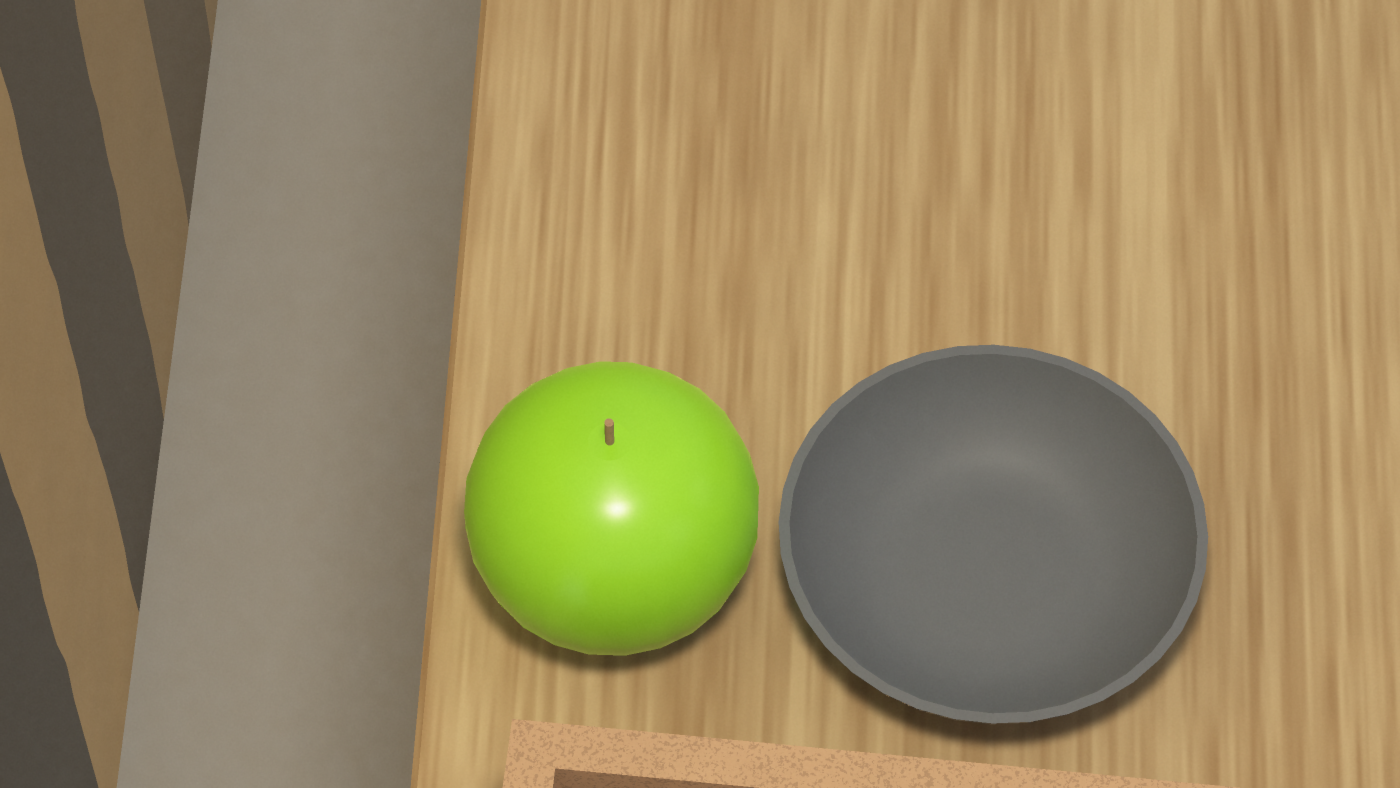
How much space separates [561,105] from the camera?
4.094ft

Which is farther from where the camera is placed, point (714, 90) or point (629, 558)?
point (714, 90)

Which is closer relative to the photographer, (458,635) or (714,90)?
(458,635)

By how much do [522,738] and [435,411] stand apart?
0.939 metres

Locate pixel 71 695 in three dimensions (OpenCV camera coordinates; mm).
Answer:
(-267, 128, 1763)

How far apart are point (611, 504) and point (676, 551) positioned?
0.071ft

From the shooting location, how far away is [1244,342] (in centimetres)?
120.7

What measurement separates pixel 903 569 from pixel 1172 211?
0.147 m

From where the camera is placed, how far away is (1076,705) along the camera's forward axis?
111.6cm

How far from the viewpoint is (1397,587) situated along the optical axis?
1.167 m

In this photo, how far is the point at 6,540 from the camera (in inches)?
63.04

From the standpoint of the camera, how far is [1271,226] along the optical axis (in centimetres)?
122.7

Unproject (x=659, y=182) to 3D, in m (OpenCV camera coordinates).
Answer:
(-0.012, -0.063, 1.234)

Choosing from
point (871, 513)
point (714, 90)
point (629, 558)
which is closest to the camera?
point (629, 558)

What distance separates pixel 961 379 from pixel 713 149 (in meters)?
0.117

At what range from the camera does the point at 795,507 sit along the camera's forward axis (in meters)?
1.149

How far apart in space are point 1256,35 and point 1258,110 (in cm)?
2.7

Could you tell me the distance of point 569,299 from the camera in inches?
47.79

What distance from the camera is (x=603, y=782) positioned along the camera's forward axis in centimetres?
106.1

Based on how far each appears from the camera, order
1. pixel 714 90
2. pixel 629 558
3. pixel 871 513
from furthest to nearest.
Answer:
pixel 714 90, pixel 871 513, pixel 629 558

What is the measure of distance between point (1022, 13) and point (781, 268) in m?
0.118

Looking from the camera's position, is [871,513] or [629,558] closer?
[629,558]

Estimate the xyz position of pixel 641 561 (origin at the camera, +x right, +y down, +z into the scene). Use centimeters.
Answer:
(-1.5, 4.4, 110.0)
